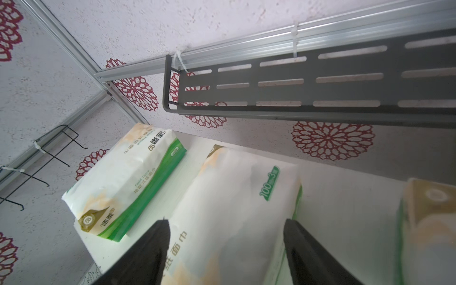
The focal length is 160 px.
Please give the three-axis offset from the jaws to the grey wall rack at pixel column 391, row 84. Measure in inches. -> Go 8 inches to the right, 2 inches up and 6 inches forward.
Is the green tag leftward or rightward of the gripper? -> I'm going with right.
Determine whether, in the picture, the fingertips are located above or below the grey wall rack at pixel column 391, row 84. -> The fingertips appear below the grey wall rack at pixel column 391, row 84 in the picture.
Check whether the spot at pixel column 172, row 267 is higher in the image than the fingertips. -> No.
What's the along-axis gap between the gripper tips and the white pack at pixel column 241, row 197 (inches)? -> Roughly 1 inch ahead of the tips.
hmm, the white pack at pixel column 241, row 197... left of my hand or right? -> Right!
